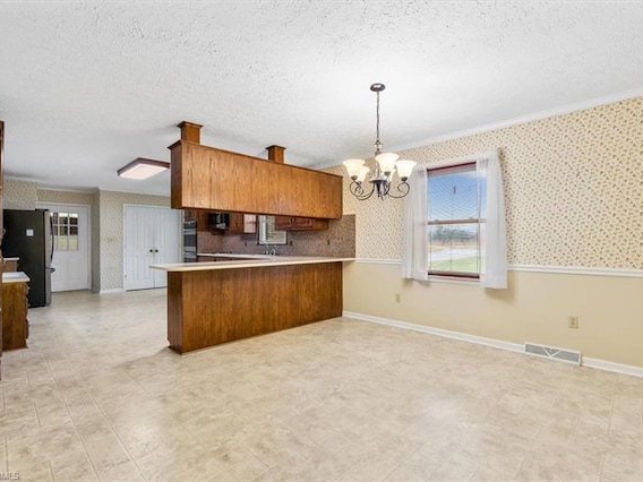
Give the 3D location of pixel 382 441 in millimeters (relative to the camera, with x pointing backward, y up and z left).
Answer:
(-1979, -1137, -346)

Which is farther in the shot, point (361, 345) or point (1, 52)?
point (361, 345)

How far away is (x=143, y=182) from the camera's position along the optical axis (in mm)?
7191

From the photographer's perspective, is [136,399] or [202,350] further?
[202,350]

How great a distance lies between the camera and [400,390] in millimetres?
2642

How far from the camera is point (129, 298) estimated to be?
7.21 m

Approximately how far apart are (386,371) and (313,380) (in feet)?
2.15

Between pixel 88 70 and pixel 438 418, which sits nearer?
pixel 438 418

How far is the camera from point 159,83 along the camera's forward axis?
2.81 m

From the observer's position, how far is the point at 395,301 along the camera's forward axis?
15.3 feet

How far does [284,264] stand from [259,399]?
6.98 feet

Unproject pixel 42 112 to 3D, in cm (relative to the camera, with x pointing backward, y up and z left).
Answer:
(-346, 123, 266)

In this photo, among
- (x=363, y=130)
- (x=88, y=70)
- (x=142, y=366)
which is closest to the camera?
(x=88, y=70)

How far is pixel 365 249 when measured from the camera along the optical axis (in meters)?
5.05

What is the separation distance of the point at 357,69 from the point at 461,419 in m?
2.48

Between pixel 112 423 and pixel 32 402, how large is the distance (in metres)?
0.81

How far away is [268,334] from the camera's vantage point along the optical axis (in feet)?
14.4

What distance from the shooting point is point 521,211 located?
3540mm

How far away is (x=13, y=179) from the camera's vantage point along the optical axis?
6.62 metres

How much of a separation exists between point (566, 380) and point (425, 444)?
164 centimetres

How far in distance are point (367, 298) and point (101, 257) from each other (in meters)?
6.09

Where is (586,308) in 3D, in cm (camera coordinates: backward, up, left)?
(-313, -62, -243)

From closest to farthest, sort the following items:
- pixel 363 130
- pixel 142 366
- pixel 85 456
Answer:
pixel 85 456, pixel 142 366, pixel 363 130
